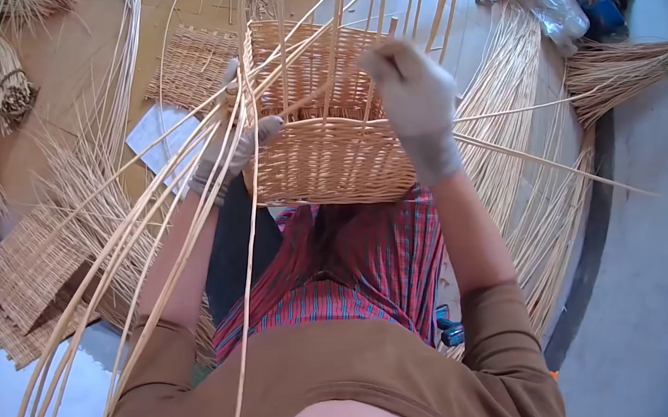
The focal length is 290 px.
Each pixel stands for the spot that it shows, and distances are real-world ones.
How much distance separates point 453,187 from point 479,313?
154mm

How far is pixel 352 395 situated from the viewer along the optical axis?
191 millimetres

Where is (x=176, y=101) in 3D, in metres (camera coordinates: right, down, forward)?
(-0.503, -0.358, 0.787)

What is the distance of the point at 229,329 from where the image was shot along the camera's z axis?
45.8 cm

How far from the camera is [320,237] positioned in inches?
30.41

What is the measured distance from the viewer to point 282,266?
1.674 feet

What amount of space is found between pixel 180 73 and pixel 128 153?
0.321 metres

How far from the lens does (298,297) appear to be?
49.3cm

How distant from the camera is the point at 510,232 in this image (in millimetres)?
1022

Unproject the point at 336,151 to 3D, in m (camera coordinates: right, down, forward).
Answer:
(0.005, -0.088, 0.439)

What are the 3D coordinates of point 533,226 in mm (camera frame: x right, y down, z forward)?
(886, 75, 1042)

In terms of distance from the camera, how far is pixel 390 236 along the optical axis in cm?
53.8

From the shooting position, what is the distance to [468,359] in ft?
0.859

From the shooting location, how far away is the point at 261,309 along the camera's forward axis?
1.530ft
